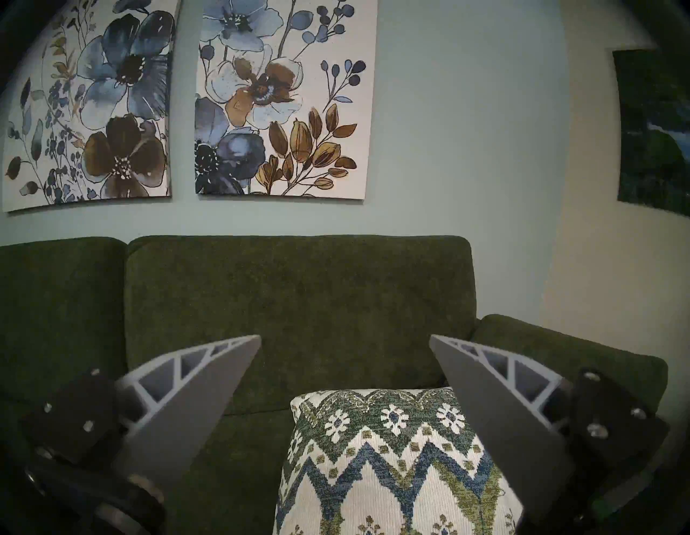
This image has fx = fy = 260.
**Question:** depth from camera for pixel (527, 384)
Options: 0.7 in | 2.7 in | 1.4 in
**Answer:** 2.7 in

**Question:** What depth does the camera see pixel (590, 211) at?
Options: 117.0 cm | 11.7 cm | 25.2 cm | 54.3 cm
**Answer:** 117.0 cm

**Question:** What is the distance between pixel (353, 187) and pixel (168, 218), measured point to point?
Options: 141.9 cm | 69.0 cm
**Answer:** 69.0 cm

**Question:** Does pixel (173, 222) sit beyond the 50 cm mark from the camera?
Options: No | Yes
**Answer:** Yes

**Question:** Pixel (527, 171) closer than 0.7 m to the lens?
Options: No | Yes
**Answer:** No

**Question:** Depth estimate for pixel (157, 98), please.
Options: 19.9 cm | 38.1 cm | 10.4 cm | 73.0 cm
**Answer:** 73.0 cm

